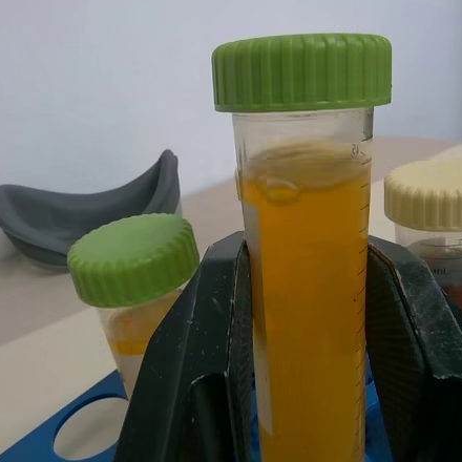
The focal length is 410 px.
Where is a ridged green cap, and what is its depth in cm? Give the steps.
Pixel: (137, 257)
Endpoints: (73, 279), (194, 241)
Size in pixels = sqrt((194 - 73)^2 + (279 - 241)^2) = 127 px
True size ≈ 3.4 cm
Depth = focal length * true size / size in pixels = 410 * 3.4 / 127 = 11.0 cm
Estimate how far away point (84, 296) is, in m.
0.114
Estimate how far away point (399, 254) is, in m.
0.083
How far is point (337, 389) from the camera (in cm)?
8.9
